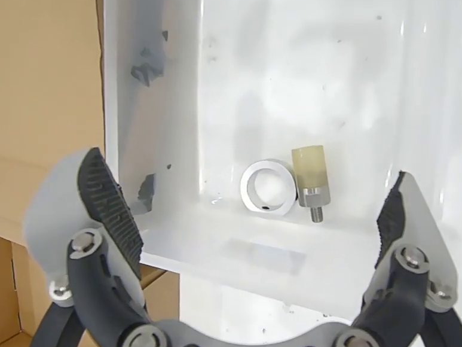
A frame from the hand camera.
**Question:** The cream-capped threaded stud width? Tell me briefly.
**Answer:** Around 24 mm across.

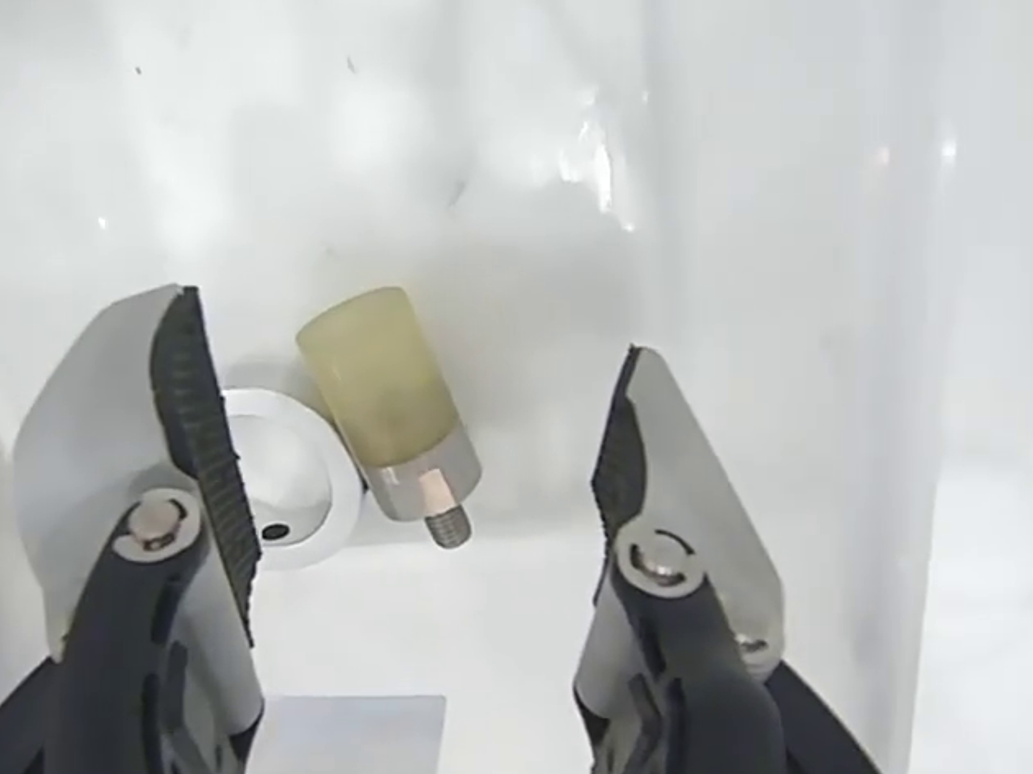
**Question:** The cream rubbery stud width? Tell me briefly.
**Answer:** Around 25 mm across.

